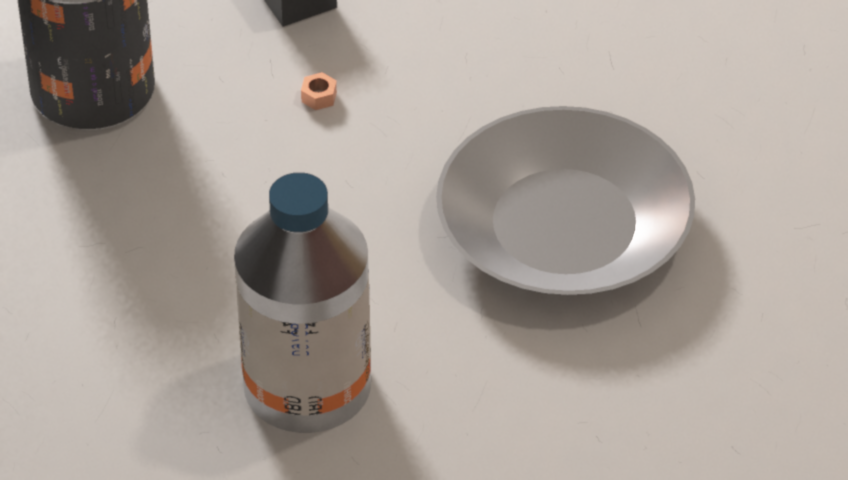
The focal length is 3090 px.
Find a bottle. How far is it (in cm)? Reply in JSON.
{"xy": [303, 310], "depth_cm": 158.5}
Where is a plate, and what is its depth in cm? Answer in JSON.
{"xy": [565, 200], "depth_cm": 176.8}
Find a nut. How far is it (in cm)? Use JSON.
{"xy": [317, 85], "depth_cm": 183.2}
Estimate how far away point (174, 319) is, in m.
1.713
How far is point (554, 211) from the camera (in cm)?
176.2
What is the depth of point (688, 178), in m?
1.753
